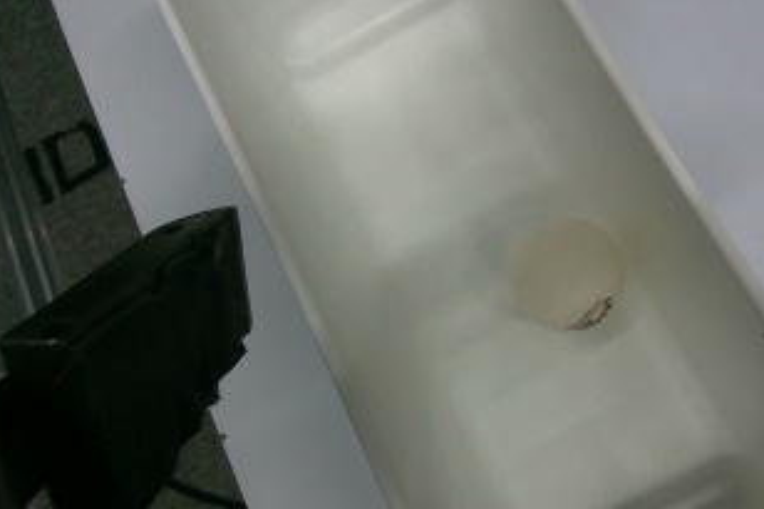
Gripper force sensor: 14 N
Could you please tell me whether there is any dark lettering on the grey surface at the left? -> Yes, there is.
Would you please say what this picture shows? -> A pale ball with a small dark marking sits inside a long white plastic container, with a black gripper part at the left.
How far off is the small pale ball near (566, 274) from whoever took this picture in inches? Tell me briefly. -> The small pale ball near (566, 274) has a depth from the camera of 8 inches.
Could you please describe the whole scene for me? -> A long, whitish plastic container lies diagonally across the view on a white surface, with a single pale ball inside it. At the left, a black gripper part with a ragged edge reaches into view. Behind it is a dark grey, speckled surface with black lettering.
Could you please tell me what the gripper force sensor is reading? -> 14 N
